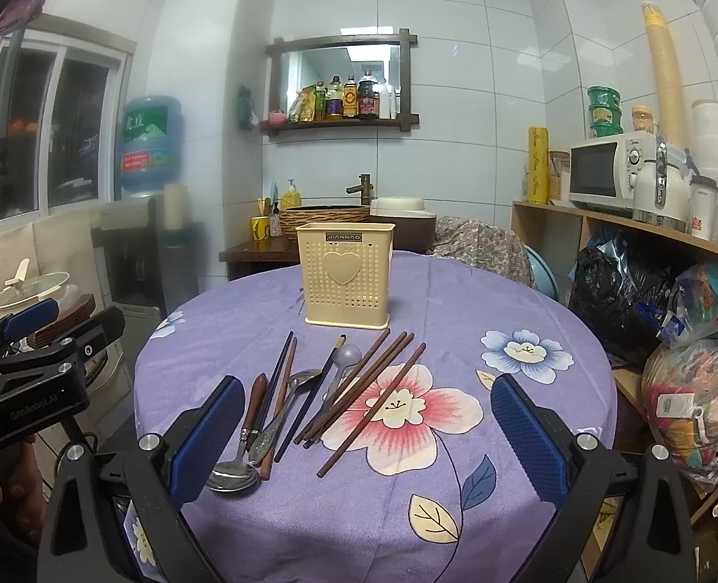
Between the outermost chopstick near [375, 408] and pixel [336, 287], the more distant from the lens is pixel [336, 287].
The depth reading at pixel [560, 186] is 105cm.
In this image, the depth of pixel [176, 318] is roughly 49cm.
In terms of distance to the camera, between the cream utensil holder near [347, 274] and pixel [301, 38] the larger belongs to pixel [301, 38].
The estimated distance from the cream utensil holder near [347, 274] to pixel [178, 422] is 38cm.
